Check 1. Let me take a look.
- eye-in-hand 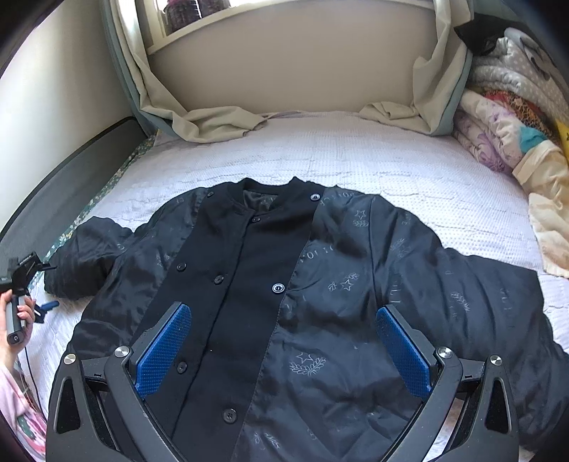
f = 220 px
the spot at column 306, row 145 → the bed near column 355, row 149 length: 13.2 cm
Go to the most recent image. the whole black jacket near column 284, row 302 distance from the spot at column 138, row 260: 25.0 cm
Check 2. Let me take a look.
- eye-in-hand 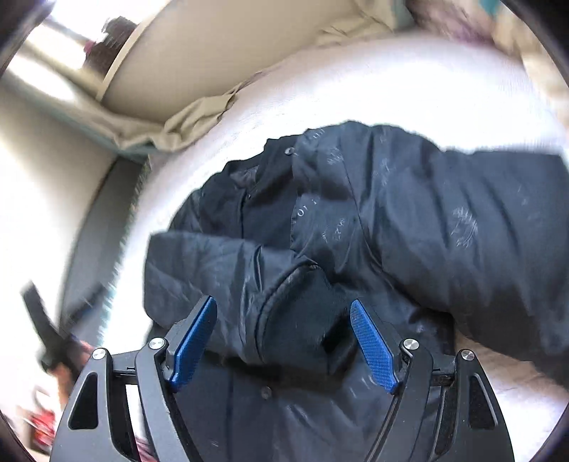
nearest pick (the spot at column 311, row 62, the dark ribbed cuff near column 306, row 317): The dark ribbed cuff near column 306, row 317
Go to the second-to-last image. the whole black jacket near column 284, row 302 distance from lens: 23.9 cm
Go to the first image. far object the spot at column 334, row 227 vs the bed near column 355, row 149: The bed near column 355, row 149
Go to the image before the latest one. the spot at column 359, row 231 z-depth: 26.6 cm
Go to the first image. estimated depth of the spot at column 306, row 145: 53.8 cm
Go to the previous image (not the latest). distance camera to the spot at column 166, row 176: 59.8 cm
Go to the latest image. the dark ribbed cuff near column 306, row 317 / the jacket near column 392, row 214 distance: 10.2 cm
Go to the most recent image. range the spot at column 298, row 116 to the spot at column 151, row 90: 77.4 cm
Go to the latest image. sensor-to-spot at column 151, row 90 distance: 65.5 cm
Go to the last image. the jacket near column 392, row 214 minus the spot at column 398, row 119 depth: -7.1 cm
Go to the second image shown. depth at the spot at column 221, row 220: 35.1 cm
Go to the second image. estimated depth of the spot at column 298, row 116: 37.3 cm
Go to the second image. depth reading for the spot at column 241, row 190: 35.7 cm
